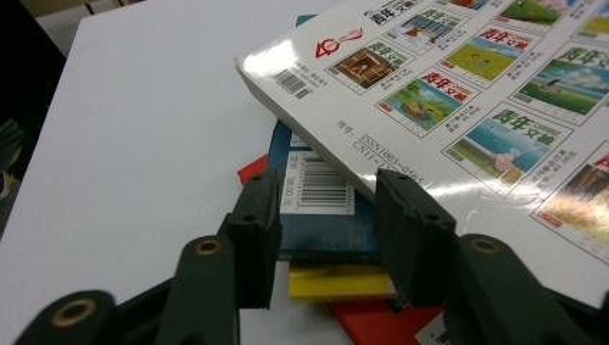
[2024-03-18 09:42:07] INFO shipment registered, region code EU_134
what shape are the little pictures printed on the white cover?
they're rectangular.

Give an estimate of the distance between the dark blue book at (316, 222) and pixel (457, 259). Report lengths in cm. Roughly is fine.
approx 6 centimeters

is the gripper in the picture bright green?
no, it's black

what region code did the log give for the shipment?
the region code was EU_134.

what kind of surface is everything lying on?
it's all on a plain white tabletop.

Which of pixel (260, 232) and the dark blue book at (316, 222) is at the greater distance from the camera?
the dark blue book at (316, 222)

